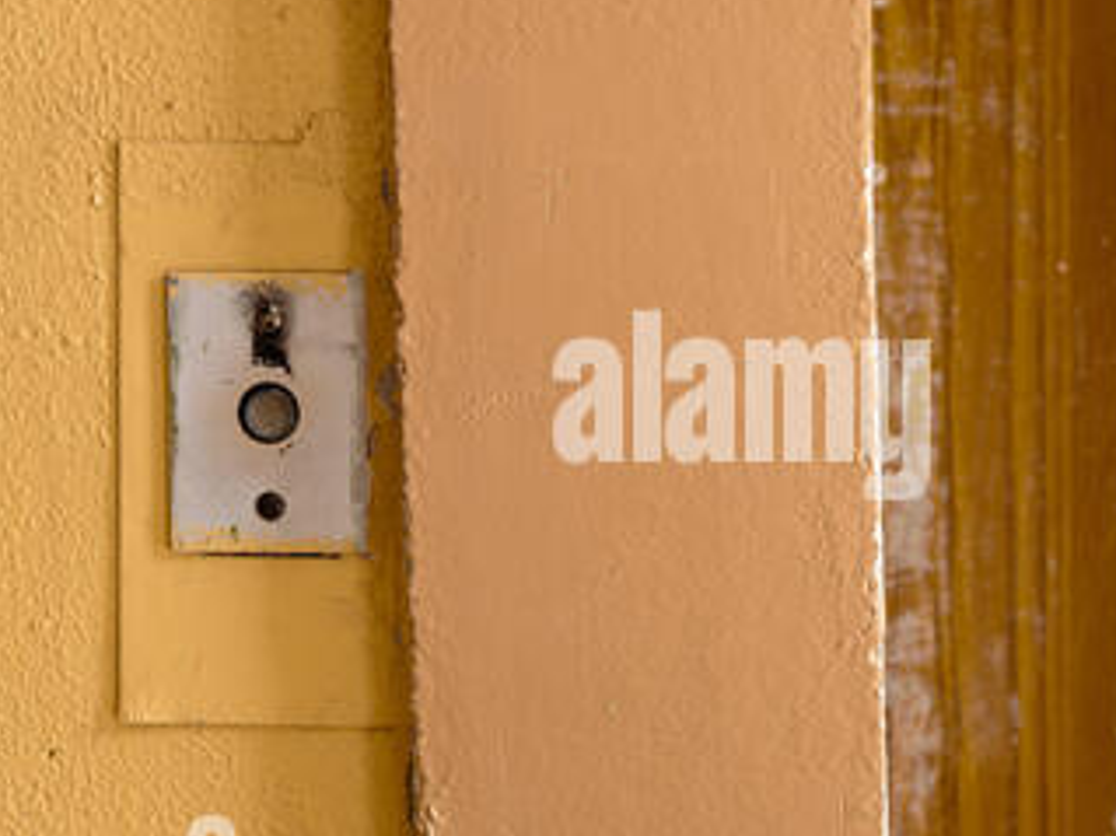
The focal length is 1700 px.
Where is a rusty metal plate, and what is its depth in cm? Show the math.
Position in the image: (267, 414)
Edge pixels: (260, 274), (274, 550)
Size in pixels = √((274 − 260)² + (550 − 274)²) = 276 px
Real size ≈ 11.5 cm
Depth = focal length × real size ÷ size in pixels = 1700 × 11.5 ÷ 276 = 70.8 cm
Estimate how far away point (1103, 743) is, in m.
0.893
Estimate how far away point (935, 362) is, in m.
0.886
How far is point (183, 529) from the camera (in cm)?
70.8
